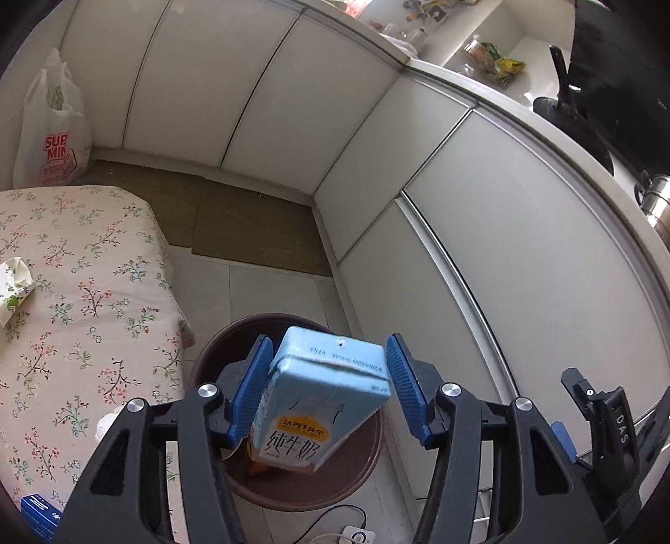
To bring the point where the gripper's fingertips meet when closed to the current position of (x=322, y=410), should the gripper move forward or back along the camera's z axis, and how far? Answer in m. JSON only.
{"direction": "back", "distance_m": 0.036}

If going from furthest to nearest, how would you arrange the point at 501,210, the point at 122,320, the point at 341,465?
the point at 501,210 > the point at 341,465 > the point at 122,320

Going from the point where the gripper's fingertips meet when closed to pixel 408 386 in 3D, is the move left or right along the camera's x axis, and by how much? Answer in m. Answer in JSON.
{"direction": "right", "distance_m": 0.028}

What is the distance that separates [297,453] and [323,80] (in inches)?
36.07

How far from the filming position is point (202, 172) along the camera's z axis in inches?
32.47

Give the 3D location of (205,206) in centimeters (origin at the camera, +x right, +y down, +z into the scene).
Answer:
(-42.9, -24.1, 79.3)

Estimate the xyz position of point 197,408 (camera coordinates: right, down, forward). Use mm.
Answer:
(-40, 39, 62)

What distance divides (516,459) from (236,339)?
31.4 cm

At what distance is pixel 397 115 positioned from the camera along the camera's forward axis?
681 mm

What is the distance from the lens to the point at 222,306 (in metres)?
0.620

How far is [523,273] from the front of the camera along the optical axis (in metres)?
0.364

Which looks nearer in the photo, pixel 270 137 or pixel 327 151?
pixel 270 137

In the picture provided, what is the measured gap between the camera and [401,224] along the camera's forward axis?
0.629 m

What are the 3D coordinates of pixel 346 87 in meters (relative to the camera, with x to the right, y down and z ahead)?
(0.055, -0.638, 0.698)

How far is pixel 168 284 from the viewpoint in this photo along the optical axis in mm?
325

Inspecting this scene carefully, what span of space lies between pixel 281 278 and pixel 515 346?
65.6cm

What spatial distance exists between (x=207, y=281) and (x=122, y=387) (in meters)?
0.469

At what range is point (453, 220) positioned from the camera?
0.503 metres

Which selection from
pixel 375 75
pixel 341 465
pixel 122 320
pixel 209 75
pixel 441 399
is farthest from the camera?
pixel 375 75

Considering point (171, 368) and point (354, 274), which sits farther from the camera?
point (354, 274)

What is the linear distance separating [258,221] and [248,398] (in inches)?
34.73

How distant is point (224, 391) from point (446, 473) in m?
0.070

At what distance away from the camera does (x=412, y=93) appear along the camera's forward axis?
0.627 m

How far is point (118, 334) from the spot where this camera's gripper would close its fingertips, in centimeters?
27.0

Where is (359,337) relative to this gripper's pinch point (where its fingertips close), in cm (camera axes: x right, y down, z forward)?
(8.5, 14.0, 59.2)

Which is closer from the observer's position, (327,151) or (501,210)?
(501,210)

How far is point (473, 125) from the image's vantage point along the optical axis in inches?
18.08
